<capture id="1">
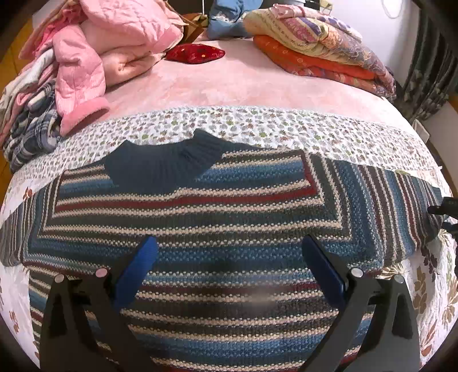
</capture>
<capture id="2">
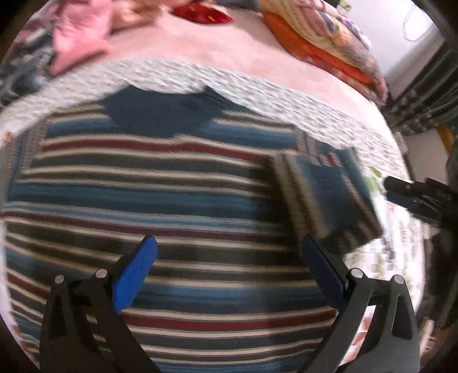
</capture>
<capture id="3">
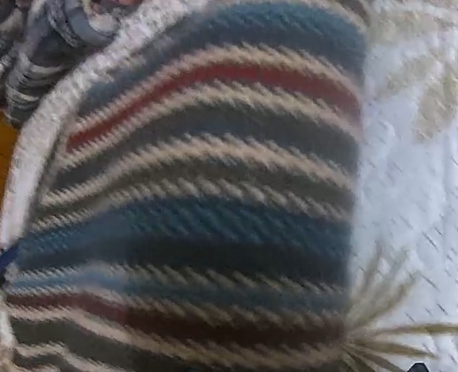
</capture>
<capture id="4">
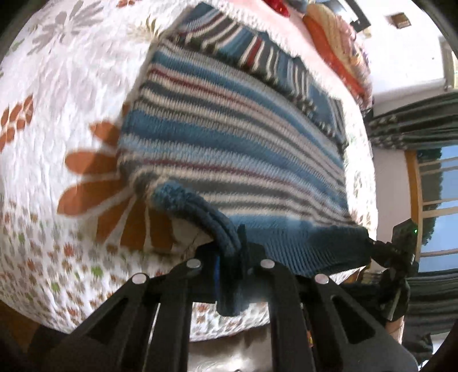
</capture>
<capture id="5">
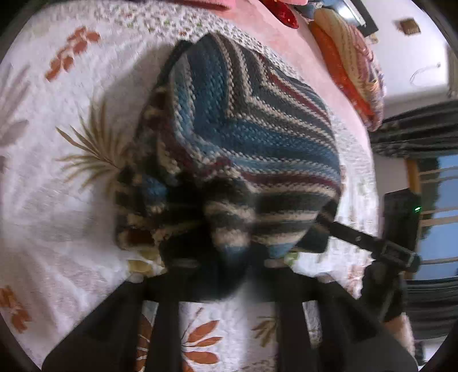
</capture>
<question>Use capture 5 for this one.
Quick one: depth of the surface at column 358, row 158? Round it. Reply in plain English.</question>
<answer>The range from the camera to the surface at column 358, row 158 is 54 cm.</answer>
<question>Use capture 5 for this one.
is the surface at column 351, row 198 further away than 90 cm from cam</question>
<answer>No.</answer>
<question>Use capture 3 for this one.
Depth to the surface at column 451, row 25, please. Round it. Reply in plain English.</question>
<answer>From the lens, the surface at column 451, row 25 is about 20 cm away.</answer>
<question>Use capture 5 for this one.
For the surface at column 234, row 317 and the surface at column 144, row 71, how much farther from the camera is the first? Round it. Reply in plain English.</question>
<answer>Seen from the camera, the surface at column 234, row 317 lies further off than the surface at column 144, row 71 by about 3 cm.</answer>
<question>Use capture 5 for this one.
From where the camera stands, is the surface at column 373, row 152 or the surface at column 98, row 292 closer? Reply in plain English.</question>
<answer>Of the surface at column 373, row 152 and the surface at column 98, row 292, the one in front from the camera's view is the surface at column 98, row 292.</answer>
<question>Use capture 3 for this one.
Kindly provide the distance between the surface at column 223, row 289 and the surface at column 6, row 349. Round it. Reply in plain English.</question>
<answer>In the real scene, the surface at column 223, row 289 and the surface at column 6, row 349 are separated by 56 cm, point to point.</answer>
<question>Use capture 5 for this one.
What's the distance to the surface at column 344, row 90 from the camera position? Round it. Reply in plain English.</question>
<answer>Along the camera's viewing axis, the surface at column 344, row 90 is 60 cm out.</answer>
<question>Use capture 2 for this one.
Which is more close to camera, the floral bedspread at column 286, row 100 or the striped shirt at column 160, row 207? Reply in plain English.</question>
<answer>Comparing the floral bedspread at column 286, row 100 and the striped shirt at column 160, row 207, the smaller distance from the camera belongs to the striped shirt.</answer>
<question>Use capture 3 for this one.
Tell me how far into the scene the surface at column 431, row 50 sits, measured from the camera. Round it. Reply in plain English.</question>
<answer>The image puts the surface at column 431, row 50 at a depth of 20 cm.</answer>
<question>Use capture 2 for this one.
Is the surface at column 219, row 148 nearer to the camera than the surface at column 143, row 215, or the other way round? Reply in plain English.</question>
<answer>Of the surface at column 143, row 215 and the surface at column 219, row 148, the one in front from the camera's view is the surface at column 143, row 215.</answer>
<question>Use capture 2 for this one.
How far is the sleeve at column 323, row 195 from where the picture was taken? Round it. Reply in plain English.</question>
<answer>The camera is separated from the sleeve at column 323, row 195 by 19 cm.</answer>
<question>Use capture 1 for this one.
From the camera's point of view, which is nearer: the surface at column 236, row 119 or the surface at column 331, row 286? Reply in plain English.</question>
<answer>From the camera's viewpoint, the closer of the surface at column 236, row 119 and the surface at column 331, row 286 is the surface at column 331, row 286.</answer>
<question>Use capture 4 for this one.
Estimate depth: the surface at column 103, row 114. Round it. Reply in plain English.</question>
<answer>Measured from the camera, the surface at column 103, row 114 is 14 cm away.</answer>
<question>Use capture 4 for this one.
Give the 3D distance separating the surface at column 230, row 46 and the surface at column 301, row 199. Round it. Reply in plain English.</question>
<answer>As the crow flies, the surface at column 230, row 46 to the surface at column 301, row 199 is 30 cm.</answer>
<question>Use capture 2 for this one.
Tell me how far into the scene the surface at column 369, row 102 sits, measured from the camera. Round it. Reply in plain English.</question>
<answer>The depth at the surface at column 369, row 102 is 55 cm.</answer>
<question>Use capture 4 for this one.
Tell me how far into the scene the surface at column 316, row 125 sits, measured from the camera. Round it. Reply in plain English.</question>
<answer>The distance from the camera to the surface at column 316, row 125 is 35 cm.</answer>
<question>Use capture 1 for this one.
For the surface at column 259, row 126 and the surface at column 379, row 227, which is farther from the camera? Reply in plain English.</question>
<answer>Ranking the surface at column 259, row 126 and the surface at column 379, row 227 by depth, the farther comes out as the surface at column 259, row 126.</answer>
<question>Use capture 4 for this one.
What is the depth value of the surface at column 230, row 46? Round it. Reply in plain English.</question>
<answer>From where the picture was taken, the surface at column 230, row 46 is about 23 cm away.</answer>
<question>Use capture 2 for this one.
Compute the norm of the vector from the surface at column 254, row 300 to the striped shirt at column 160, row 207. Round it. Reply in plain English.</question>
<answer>Between the surface at column 254, row 300 and the striped shirt at column 160, row 207, the distance is 14 cm.</answer>
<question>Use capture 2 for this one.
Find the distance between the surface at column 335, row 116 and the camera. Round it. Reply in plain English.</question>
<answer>The depth at the surface at column 335, row 116 is 36 cm.</answer>
